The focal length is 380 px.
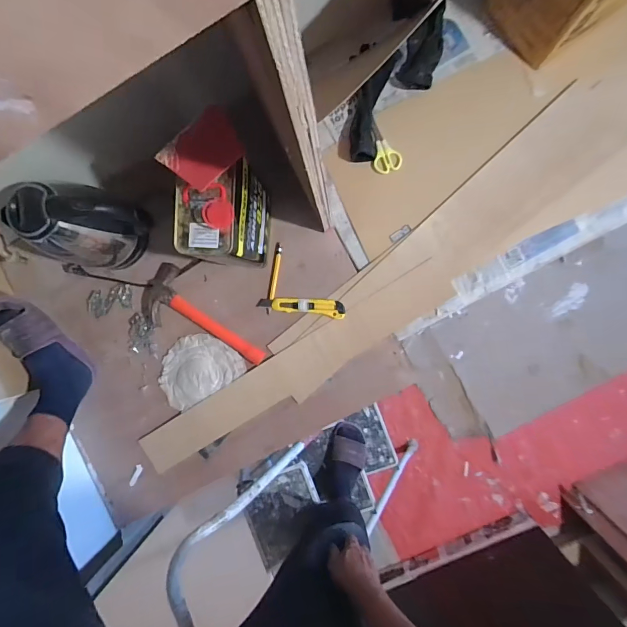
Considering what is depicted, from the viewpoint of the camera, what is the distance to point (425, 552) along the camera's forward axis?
1.522 m

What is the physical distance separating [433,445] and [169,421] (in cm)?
111.3

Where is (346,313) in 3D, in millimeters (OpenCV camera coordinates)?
(64, 0, 739)

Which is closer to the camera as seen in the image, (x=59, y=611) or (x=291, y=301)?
(x=59, y=611)

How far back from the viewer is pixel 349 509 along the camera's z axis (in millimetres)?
932

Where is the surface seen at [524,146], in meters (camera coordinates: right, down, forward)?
(0.384, -0.306, 0.697)

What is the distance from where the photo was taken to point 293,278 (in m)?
0.748

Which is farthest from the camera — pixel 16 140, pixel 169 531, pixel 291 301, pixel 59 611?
pixel 169 531

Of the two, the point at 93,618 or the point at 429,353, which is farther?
the point at 429,353

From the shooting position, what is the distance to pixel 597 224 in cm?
68.8

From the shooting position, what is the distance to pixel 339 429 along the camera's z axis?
115.0cm

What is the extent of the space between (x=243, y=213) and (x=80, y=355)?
47.3 centimetres

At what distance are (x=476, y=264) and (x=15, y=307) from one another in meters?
0.842

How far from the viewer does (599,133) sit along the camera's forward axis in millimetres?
679

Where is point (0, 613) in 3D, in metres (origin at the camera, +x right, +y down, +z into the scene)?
(-0.361, 0.345, 0.433)

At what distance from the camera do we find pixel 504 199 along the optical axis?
0.675 meters

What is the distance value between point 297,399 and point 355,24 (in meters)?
0.706

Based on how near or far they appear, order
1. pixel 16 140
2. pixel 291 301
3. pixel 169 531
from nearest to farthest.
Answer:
pixel 16 140 → pixel 291 301 → pixel 169 531

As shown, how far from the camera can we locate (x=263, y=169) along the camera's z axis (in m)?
0.706

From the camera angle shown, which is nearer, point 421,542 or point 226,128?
point 226,128

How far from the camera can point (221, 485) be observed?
4.879 feet

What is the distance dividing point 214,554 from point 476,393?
1150 millimetres

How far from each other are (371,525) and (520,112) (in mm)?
1099
